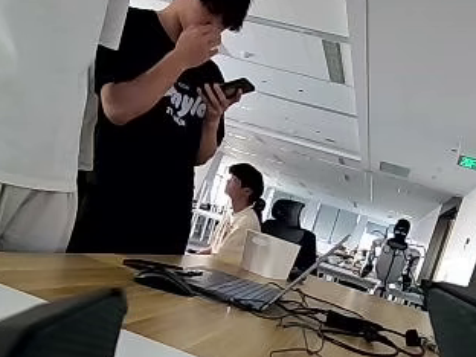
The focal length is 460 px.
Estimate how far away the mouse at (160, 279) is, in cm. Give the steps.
Real span ≈ 8.9 cm
Opposite edges: (139, 274), (189, 286)
Span in the image = sqrt((189 - 139)^2 + (286 - 274)^2) = 51 px
Distance from the camera = focal length * real span / span in the image = 460 * 8.9 / 51 = 80.3 cm
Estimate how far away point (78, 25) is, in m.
0.80
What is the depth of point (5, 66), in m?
0.71
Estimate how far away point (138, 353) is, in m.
0.45
